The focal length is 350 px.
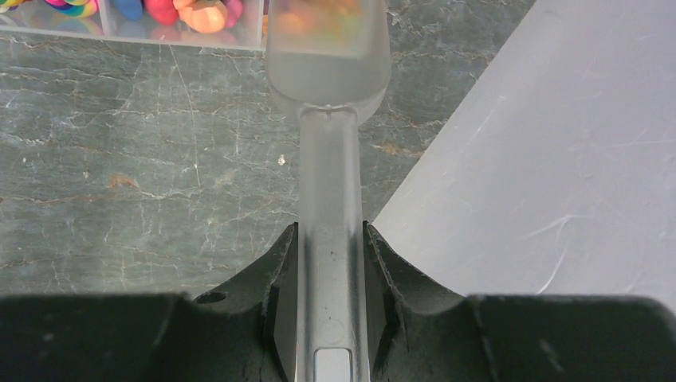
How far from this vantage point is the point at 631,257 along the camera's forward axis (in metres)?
0.261

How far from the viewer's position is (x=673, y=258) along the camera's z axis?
0.245m

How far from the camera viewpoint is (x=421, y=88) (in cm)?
32.5

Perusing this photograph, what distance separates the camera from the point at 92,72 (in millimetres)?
209

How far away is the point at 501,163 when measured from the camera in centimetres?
35.7

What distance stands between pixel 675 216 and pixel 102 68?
0.404 m

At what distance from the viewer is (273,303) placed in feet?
0.232

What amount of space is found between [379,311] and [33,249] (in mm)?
294

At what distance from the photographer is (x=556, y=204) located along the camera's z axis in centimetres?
30.9

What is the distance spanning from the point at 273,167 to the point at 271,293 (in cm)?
23.7

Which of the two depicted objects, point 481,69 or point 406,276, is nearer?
point 406,276

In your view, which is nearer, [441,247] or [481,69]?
[481,69]

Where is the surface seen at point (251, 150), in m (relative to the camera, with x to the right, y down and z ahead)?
(-0.070, -0.035, 0.286)

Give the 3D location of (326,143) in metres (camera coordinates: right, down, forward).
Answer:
(-0.004, -0.019, 0.136)

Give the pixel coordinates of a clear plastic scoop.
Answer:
[327,64]

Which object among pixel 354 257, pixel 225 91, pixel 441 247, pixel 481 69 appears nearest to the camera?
pixel 354 257

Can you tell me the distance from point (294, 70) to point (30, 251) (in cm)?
25.7

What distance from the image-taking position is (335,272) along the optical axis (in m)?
0.123
